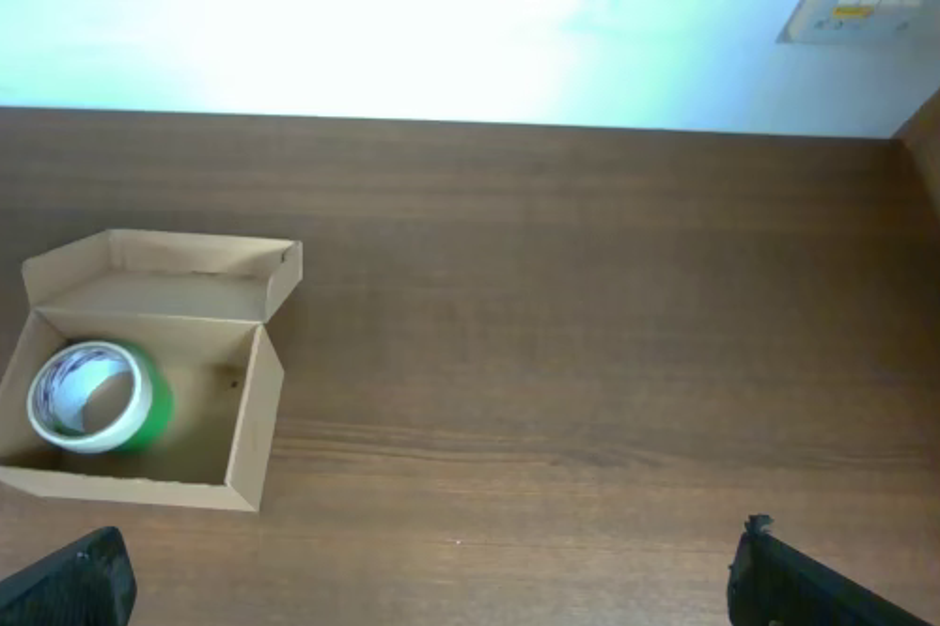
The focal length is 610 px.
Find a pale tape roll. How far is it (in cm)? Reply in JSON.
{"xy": [96, 359], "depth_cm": 53.1}
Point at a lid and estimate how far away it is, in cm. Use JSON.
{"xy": [126, 271], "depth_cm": 61.0}
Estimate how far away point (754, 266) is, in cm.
66.5
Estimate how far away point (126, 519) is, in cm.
52.1
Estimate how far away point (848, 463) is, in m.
0.568
